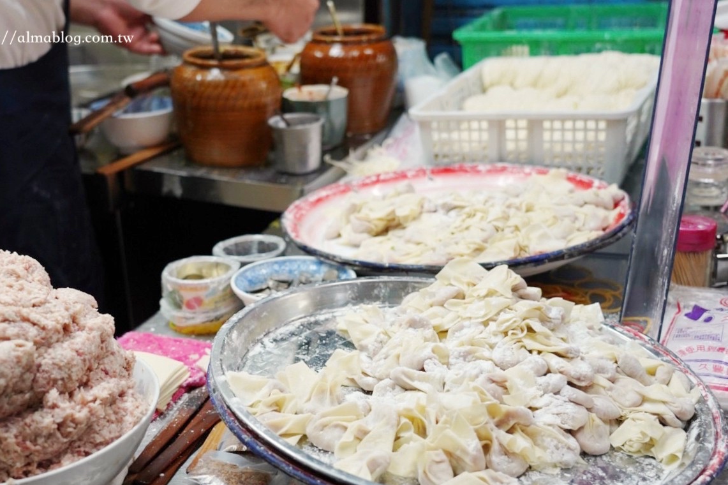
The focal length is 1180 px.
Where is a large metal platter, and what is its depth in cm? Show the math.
Location: (435, 180)
Edges: (283, 215), (632, 212)
Size in the image = √((632 − 283)² + (215 − 212)²) = 349 px
Physical size ≈ 48.7 cm
Distance from the camera = focal length × physical size / size in the image = 1180 × 48.7 / 349 = 164.7 cm
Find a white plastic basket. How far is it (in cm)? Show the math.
Location: (531, 133)
Edges: (410, 117), (645, 140)
Size in the image = √((645 − 410)² + (140 − 117)²) = 236 px
Physical size ≈ 36.5 cm
Distance from the camera = focal length × physical size / size in the image = 1180 × 36.5 / 236 = 182.5 cm
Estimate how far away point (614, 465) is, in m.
1.036
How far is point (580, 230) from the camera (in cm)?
148.3
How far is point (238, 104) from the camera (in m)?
1.936
